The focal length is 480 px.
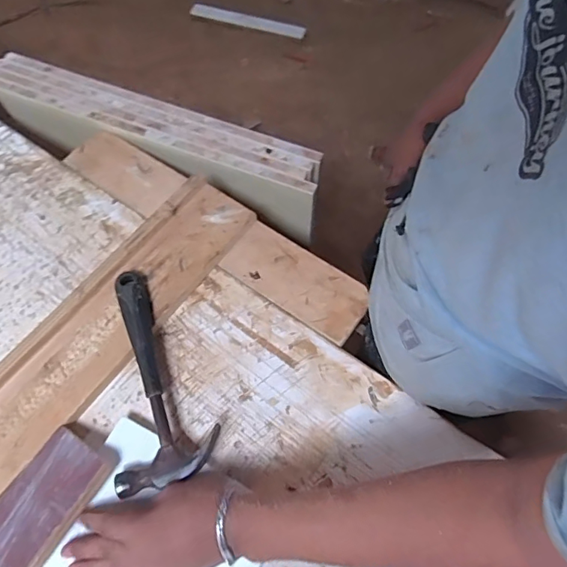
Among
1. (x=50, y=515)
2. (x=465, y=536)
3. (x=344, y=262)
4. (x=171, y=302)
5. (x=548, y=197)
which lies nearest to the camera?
(x=548, y=197)

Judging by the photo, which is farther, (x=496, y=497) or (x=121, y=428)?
(x=121, y=428)

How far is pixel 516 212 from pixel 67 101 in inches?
29.20

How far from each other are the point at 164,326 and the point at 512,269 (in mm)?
431

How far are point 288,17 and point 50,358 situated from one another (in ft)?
7.539

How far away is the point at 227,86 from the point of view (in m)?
2.081

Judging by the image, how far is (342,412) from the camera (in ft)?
1.800

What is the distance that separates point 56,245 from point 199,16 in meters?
2.111

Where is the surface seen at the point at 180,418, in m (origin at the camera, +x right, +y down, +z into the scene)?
(-0.118, 0.154, 0.548)

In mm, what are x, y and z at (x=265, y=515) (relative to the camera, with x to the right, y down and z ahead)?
(-16, 199, 411)

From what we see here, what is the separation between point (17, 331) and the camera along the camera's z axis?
59.9 cm

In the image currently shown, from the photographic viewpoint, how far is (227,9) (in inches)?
94.38

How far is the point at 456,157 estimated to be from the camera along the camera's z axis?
1.248 feet

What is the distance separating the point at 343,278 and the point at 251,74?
70.05 inches

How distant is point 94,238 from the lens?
0.664 m

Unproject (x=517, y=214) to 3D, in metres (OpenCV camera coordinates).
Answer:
(0.128, -0.038, 0.261)

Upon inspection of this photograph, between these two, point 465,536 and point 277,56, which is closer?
point 465,536

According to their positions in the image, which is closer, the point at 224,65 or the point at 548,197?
the point at 548,197

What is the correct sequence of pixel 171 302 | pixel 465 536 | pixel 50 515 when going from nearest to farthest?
1. pixel 465 536
2. pixel 50 515
3. pixel 171 302

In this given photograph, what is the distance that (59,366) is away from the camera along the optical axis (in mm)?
563

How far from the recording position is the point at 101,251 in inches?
25.76

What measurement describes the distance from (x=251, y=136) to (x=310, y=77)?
160.5 cm

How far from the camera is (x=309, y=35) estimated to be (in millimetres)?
2290
